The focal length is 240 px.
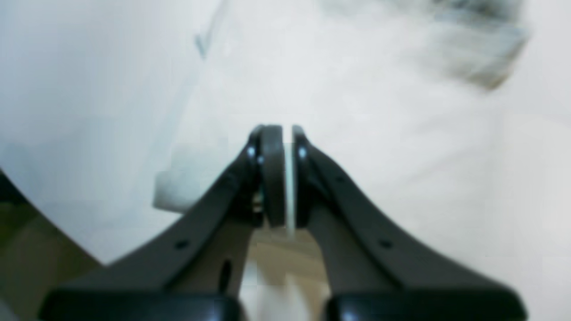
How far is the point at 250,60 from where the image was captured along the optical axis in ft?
0.584

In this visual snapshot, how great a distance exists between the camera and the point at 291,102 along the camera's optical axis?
0.580ft

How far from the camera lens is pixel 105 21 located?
18.0 centimetres

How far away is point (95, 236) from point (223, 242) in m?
0.161

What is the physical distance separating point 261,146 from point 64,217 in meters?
0.177

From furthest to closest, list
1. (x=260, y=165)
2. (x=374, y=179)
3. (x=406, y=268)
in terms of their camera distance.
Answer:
(x=374, y=179) > (x=260, y=165) > (x=406, y=268)

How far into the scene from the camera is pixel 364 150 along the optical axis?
175 mm

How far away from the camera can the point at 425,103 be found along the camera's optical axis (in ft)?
0.582

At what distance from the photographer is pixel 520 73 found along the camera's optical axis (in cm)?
18.0

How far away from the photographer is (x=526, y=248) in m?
0.172

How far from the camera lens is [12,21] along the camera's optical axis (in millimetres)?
184

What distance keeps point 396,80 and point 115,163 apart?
0.698 feet

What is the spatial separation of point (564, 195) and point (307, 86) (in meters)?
0.204

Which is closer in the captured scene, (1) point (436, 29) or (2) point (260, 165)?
(2) point (260, 165)

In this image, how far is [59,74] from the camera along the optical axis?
0.590ft

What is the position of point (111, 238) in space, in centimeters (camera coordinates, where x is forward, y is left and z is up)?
(17.3, 12.4, -5.5)

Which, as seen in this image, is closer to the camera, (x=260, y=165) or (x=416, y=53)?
(x=260, y=165)

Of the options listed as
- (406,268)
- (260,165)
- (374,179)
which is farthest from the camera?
(374,179)

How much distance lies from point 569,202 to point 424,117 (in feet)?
0.406

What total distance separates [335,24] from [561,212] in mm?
214

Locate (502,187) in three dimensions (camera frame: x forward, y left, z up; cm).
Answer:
(17.5, -15.7, -2.0)

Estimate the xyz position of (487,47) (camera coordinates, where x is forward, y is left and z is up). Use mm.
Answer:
(180, -150, 85)
